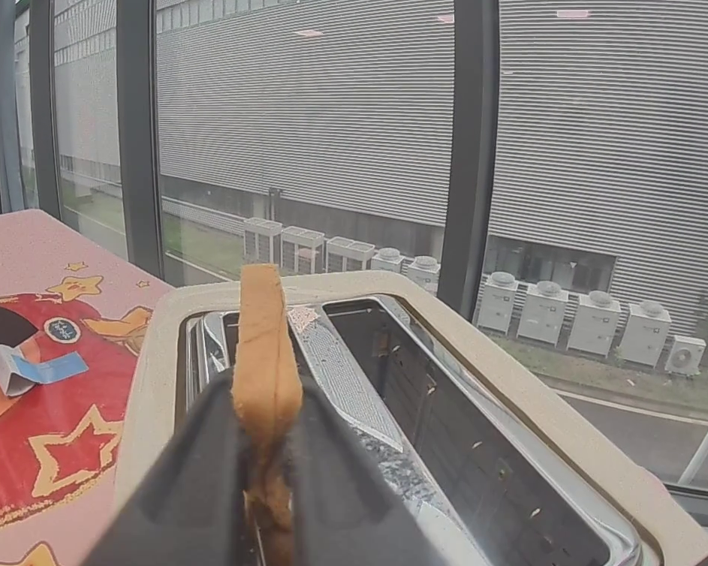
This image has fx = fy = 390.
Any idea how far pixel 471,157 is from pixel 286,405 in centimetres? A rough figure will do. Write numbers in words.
Eighty-five centimetres
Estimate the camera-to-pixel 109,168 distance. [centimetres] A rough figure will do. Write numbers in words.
One hundred eighty-seven centimetres
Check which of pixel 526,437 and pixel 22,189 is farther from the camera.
Pixel 22,189
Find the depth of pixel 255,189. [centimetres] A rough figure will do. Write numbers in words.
One hundred thirty-six centimetres
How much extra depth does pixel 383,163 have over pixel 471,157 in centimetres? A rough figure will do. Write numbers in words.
Twenty-five centimetres
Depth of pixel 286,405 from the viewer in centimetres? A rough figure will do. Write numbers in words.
Eight centimetres
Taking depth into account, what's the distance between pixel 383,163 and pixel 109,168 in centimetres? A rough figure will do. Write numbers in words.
One hundred sixty-nine centimetres
